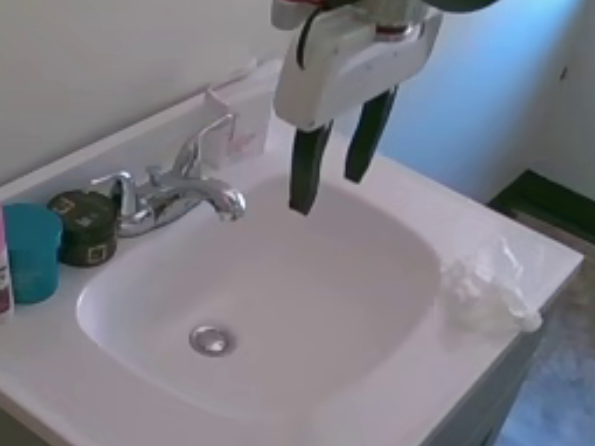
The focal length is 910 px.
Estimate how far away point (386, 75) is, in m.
0.757
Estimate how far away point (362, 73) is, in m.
0.719
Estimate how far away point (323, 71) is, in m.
0.664
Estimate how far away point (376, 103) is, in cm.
80.2
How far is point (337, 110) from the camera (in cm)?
71.5
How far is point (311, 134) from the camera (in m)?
0.735
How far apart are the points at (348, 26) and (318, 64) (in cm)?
3.9
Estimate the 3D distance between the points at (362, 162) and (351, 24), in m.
0.180
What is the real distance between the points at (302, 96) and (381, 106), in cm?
14.7
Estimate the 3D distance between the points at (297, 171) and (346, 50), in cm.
12.2
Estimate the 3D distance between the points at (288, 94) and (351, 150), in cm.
16.9
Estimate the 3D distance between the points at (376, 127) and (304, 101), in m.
0.155
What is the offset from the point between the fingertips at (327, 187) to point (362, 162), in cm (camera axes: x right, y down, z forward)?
3.3, -2.6, 1.3
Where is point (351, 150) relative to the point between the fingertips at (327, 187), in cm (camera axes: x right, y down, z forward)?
2.3, -3.7, 1.5
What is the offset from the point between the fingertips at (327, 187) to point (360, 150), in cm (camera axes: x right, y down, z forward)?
3.1, -3.6, 0.9
